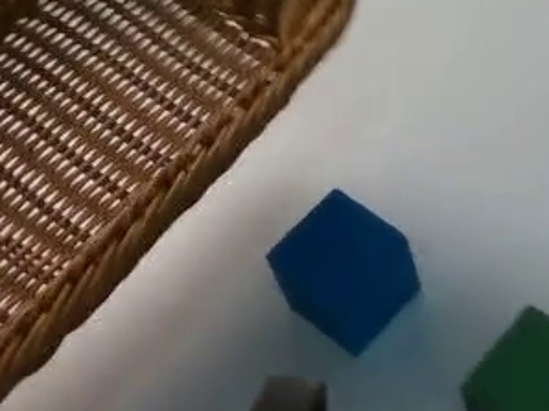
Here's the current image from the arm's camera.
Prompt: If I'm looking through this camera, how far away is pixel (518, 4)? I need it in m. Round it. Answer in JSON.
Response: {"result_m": 0.66}

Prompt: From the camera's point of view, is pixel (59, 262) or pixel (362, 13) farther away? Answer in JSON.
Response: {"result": "pixel (362, 13)"}

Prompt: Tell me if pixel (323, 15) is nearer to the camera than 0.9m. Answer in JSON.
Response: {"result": true}

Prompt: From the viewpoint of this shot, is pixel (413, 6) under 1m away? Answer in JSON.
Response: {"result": true}

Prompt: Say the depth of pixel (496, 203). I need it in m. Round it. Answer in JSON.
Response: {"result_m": 0.58}

